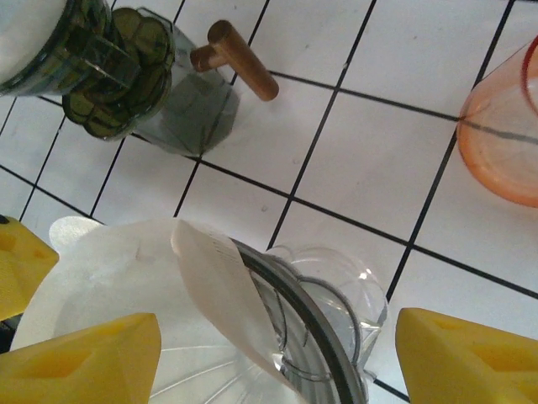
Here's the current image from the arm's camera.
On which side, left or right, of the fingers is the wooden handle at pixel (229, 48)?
Left.
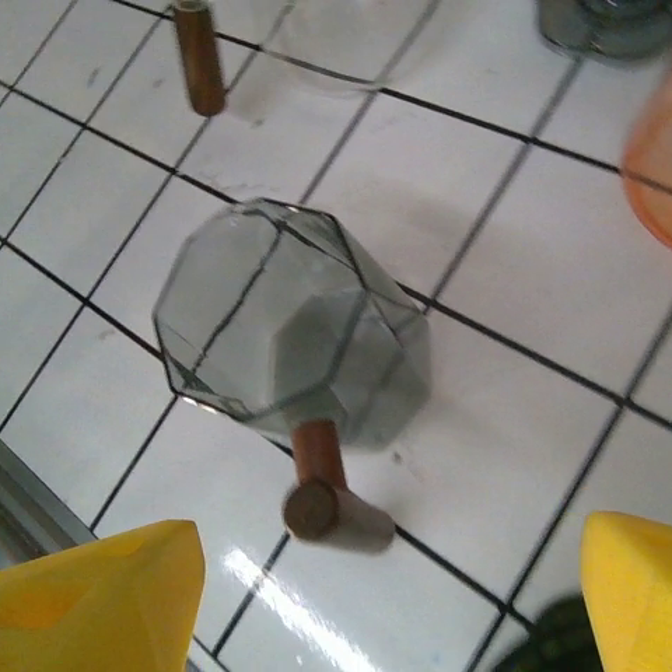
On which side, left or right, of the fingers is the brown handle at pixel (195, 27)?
Left.
